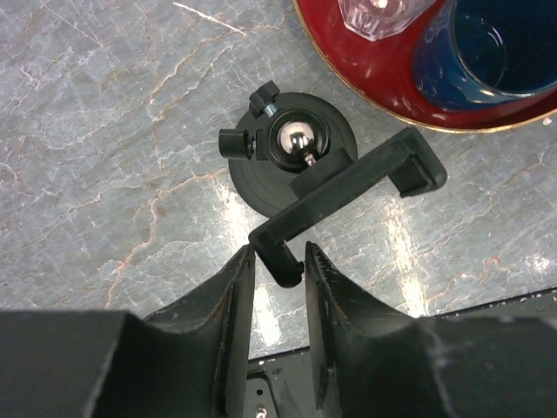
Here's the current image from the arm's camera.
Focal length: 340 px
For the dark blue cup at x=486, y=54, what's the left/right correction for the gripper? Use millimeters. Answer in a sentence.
Lining my fingers up with the dark blue cup at x=486, y=54 takes a sideways move of 170 mm to the right.

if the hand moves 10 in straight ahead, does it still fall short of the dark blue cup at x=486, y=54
Nope.

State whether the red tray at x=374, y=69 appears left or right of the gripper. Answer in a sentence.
Relative to my fingers, the red tray at x=374, y=69 is on my right.

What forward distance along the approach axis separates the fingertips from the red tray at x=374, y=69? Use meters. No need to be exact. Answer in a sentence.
The axial distance from the jaws to the red tray at x=374, y=69 is 0.20 m.

